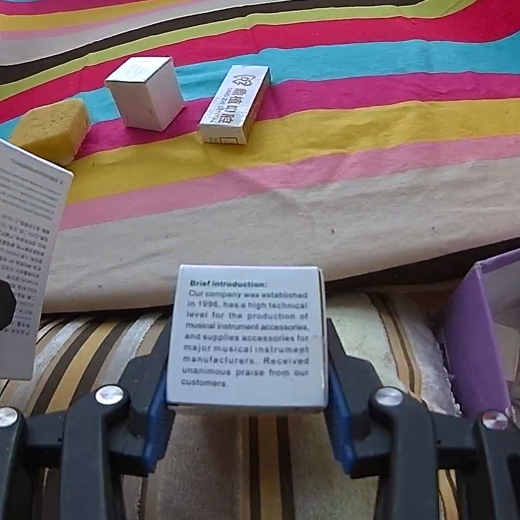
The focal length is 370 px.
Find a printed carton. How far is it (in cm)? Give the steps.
Pixel: (249, 337)
Endpoints: (171, 337), (326, 340)
Apparent span = √((326 − 171)² + (340 − 337)²) = 155 px
True span ≈ 3.9 cm
Distance = focal length × true span ÷ apparent span = 370 × 3.9 ÷ 155 = 9.3 cm
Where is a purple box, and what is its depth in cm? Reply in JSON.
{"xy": [479, 331], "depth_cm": 14.4}
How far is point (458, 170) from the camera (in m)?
0.199
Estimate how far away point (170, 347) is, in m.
0.087
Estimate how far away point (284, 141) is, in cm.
23.0
